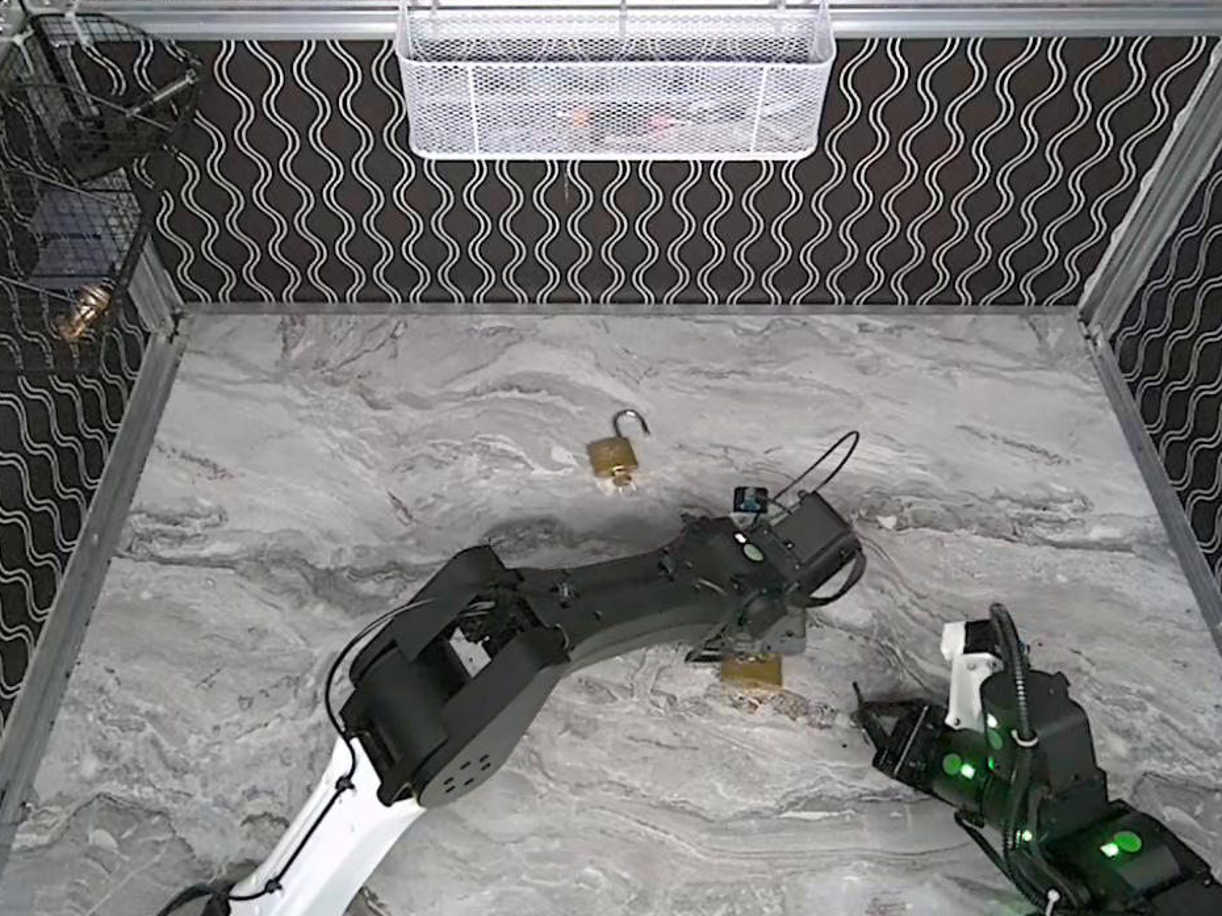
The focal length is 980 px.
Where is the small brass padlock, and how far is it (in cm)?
(614, 461), 106.9 cm
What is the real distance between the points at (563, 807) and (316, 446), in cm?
48.6
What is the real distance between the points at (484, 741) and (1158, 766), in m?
0.678
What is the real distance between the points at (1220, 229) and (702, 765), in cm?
78.3
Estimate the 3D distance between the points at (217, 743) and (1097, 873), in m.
0.708
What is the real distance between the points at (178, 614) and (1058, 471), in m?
0.943
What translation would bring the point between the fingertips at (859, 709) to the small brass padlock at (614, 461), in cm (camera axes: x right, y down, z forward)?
-21.0, -20.7, 20.6
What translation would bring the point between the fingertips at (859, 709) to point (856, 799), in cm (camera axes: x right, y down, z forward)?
-0.4, 7.9, -0.2
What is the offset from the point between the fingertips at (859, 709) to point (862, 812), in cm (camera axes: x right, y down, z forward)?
-0.1, 8.7, -1.0
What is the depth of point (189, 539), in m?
1.023
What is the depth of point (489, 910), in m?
0.805
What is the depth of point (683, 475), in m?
1.077
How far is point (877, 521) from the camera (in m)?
1.042
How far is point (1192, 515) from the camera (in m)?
1.091
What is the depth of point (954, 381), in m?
1.166
